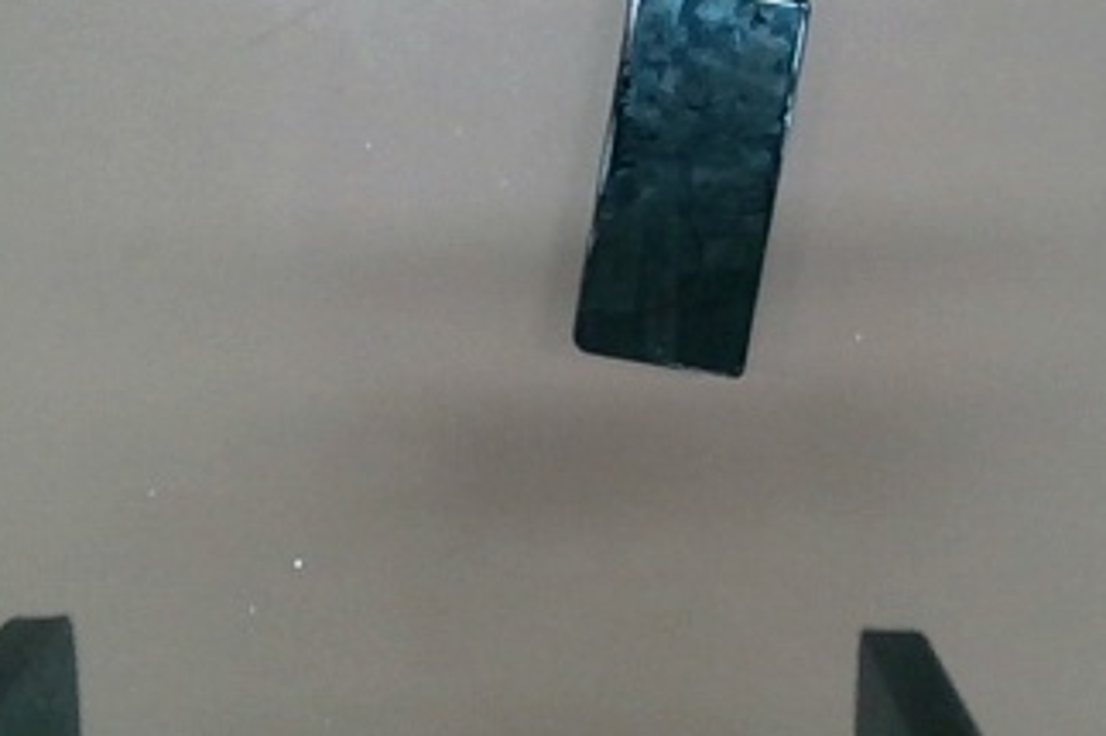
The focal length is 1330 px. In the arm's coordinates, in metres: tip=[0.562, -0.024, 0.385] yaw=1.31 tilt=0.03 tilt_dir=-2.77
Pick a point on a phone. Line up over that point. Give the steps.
Phone: pixel (707, 83)
Spot straight below the gripper: (550, 237)
Offset right in the image ~ 0.064 m
Offset up in the image ~ 0.064 m
Image right, in the arm's axes = (cos(yaw), sin(yaw)) = (cos(1.31), sin(1.31)) = (0.258, 0.966)
Image up, in the arm's axes = (-sin(yaw), cos(yaw)) = (-0.966, 0.258)
Move = offset right * image right + offset up * image up = 0.064 * (0.258, 0.966) + 0.064 * (-0.966, 0.258) = (-0.045, 0.078) m
Goal = tip + move = (0.562, -0.024) + (-0.045, 0.078) = (0.517, 0.054) m
Distance to move = sqrt((-0.045)**2 + 0.078**2) = 0.090 m
Lined up before the move (within 0.02 m)? 0.090 >= 0.02, so no
